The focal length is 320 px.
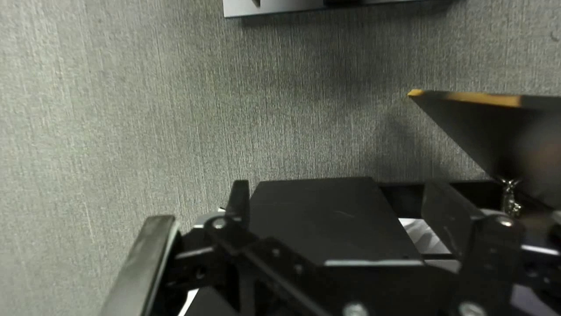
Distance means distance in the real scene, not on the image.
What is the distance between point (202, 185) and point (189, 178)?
49 mm

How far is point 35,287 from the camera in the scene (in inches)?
49.21

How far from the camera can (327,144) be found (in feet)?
3.266

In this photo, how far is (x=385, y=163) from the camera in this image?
98.0cm

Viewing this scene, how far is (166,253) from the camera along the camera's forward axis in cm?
9.9

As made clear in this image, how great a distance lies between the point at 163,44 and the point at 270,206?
61.1cm

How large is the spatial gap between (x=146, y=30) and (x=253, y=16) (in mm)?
336

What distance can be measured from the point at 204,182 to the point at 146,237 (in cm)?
98.8

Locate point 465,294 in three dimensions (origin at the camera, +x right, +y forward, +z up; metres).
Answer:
(0.042, 0.073, -0.031)

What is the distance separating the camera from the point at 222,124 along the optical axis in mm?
1025

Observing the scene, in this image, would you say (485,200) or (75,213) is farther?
(75,213)

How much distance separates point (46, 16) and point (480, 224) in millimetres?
1299

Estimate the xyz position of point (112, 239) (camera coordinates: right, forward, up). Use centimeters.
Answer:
(-60.5, 116.3, -29.1)

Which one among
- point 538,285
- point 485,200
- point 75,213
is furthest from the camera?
point 75,213

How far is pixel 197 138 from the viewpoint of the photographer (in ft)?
3.429

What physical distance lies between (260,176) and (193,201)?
249mm

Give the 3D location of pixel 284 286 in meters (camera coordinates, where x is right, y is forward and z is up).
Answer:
(0.001, 0.079, -0.031)

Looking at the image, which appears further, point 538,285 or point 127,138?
point 127,138

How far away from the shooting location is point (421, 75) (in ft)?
3.019

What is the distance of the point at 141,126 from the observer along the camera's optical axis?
106.0 cm

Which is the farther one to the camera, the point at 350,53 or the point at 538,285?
the point at 350,53

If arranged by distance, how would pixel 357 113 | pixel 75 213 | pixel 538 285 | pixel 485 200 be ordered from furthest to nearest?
1. pixel 75 213
2. pixel 357 113
3. pixel 485 200
4. pixel 538 285

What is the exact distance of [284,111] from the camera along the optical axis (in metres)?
0.993
